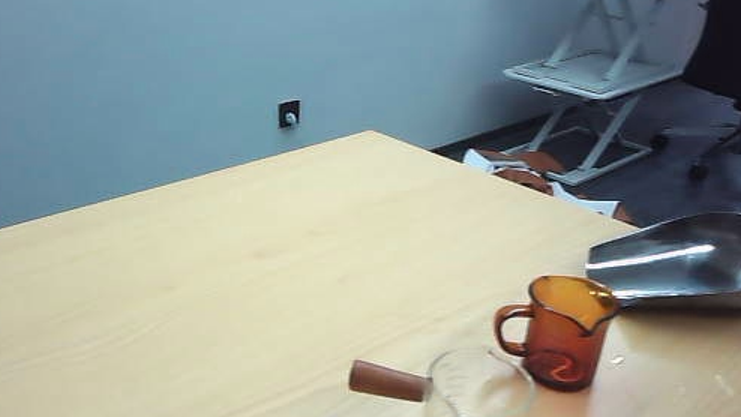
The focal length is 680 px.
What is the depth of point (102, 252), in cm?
61.5
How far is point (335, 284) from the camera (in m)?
0.582
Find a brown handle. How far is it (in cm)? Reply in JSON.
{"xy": [375, 380], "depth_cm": 40.5}
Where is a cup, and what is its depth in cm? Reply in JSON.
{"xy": [572, 309], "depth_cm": 45.7}
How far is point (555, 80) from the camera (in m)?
2.641
